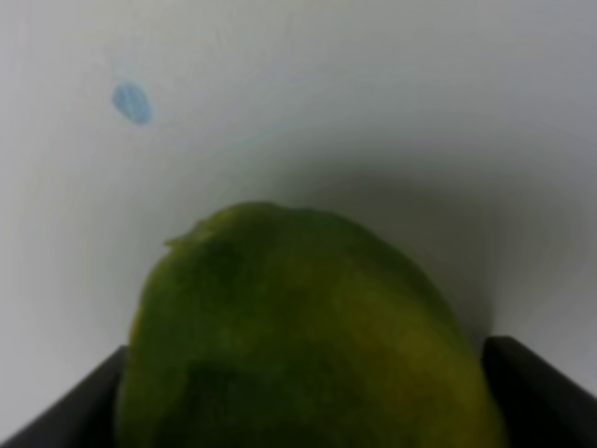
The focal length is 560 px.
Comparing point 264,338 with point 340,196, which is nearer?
point 264,338

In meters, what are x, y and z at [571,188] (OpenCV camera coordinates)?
(0.051, -0.007, 0.106)

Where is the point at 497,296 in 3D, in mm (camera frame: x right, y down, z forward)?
(41, 14, 117)

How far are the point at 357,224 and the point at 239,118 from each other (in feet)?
0.10

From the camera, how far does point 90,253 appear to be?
0.408 feet

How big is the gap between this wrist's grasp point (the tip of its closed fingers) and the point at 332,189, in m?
0.04

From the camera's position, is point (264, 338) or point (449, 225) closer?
point (264, 338)

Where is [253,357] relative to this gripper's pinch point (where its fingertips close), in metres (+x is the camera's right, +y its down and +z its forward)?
(-0.011, -0.012, -0.037)

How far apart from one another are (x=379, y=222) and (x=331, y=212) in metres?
0.01

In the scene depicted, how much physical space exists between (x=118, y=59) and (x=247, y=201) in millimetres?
36

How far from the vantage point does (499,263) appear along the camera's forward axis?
11.4 cm

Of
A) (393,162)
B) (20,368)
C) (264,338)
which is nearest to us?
(264,338)

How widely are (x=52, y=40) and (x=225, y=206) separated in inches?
1.75

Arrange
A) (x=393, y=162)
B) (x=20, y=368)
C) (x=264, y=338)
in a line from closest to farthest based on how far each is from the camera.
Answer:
(x=264, y=338) < (x=393, y=162) < (x=20, y=368)

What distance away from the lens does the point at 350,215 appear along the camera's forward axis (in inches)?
4.45

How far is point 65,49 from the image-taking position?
4.22 inches

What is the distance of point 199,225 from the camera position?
0.369 ft

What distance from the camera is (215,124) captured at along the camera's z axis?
0.351ft

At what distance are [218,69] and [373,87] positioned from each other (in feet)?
0.09

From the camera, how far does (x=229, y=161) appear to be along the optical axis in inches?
4.31

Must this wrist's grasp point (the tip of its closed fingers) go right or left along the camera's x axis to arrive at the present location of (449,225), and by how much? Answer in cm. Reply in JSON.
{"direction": "right", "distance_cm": 2.6}

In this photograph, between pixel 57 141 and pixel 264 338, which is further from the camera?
pixel 57 141

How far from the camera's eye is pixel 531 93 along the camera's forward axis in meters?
0.10

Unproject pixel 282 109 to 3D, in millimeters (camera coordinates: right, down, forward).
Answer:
(-3, -22, 104)

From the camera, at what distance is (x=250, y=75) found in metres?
0.10
